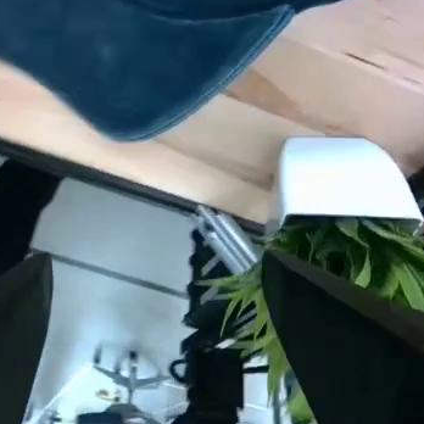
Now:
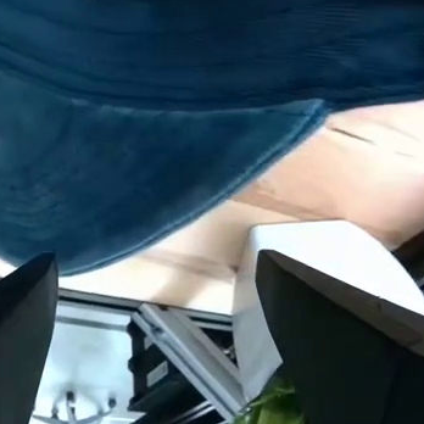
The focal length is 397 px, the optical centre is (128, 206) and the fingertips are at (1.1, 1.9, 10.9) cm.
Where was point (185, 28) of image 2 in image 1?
out of view
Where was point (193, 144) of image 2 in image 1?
[221, 40]
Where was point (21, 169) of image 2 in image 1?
[123, 73]
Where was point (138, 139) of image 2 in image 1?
[194, 38]
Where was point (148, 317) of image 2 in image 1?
[203, 218]
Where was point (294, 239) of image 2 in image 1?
[320, 153]
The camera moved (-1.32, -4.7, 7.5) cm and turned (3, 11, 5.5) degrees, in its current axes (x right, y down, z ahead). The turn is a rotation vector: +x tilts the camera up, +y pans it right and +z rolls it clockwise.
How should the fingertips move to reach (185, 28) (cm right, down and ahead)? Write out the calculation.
Match in image 1: out of view, so can't triangulate
Estimated depth ≈ 11.3 cm
Right of the camera = (x − centre x) × depth ÷ focal length = (185 − 128) × 11.3 ÷ 397 = 1.6 cm
Down from the camera = (y − centre y) × depth ÷ focal length = (28 − 206) × 11.3 ÷ 397 = -5.1 cm
Offset = (right, down, depth) − fingertips = (1.6, -5.1, 11.3) − (1.1, 1.9, 10.9) = (0.5, -7.0, 0.4) cm
Would the fingertips close on that exact spot? no
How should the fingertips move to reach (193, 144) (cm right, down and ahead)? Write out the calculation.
Match in image 1: (221, 40)
Lens distortion: small
With the camera's turn undone = (221, 40) rotated by (-3, -11, -5.5) degrees = (128, 63)
Parallax in y = 63 − 144 = -81 px
Pixels from centre = 63 − 206 = -143 px
Depth = (focal length × move down − pixels from centre × move ahead) ÷ parallax = (397 × (-4.7) − (-143) × 7.5) ÷ (-81) = (-1865.9 − (-1072.5)) ÷ (-81) = -793.4 ÷ (-81) = 9.8 cm
Right of the camera = (x − centre x) × depth ÷ focal length = (193 − 128) × 9.8 ÷ 397 = 1.6 cm
Down from the camera = (y − centre y) × depth ÷ focal length = (144 − 206) × 9.8 ÷ 397 = -1.5 cm
Offset = (right, down, depth) − fingertips = (1.6, -1.5, 9.8) − (1.1, 1.9, 10.9) = (0.5, -3.4, -1.1) cm
Would the fingertips close on that exact spot? no
